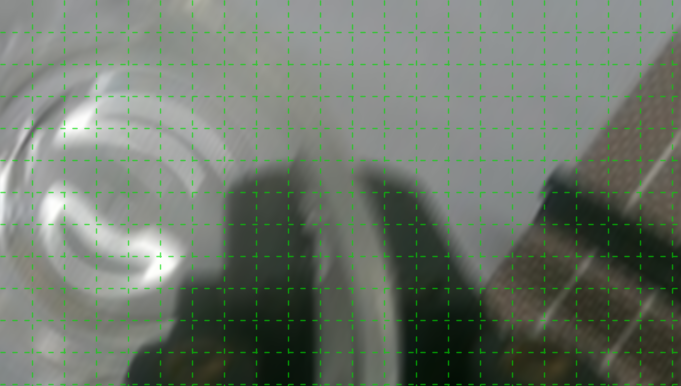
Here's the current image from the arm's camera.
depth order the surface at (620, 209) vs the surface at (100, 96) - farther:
The surface at (100, 96)
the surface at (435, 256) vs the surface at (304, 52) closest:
The surface at (435, 256)
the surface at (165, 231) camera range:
6 inches
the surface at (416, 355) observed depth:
3 inches
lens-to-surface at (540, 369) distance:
3 inches
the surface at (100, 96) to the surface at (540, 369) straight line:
5 inches
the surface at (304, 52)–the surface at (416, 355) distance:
4 inches
